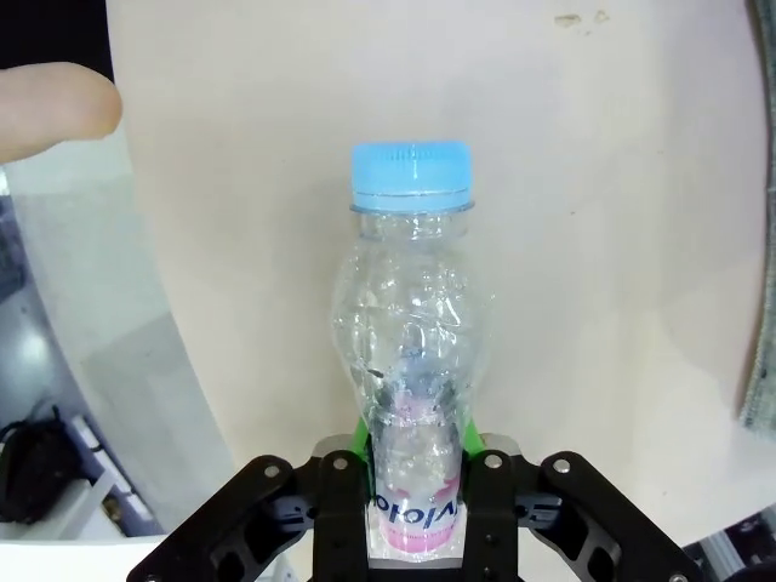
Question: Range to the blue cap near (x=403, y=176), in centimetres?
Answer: 9.9 centimetres

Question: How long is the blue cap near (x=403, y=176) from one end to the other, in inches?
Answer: 1.2 inches

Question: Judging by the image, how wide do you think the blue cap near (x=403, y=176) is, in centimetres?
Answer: 1.7 centimetres

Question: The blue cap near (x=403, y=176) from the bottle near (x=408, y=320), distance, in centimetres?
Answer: 3.3 centimetres

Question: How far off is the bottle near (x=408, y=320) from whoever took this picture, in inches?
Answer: 4.0 inches

